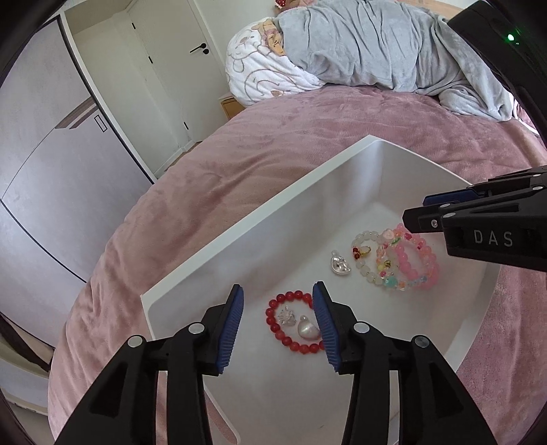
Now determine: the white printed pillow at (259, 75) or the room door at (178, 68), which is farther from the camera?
room door
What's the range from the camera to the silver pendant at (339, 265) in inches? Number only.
8.9
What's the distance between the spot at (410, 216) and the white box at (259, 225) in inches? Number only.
4.6
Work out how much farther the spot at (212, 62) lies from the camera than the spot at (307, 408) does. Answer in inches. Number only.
42.9
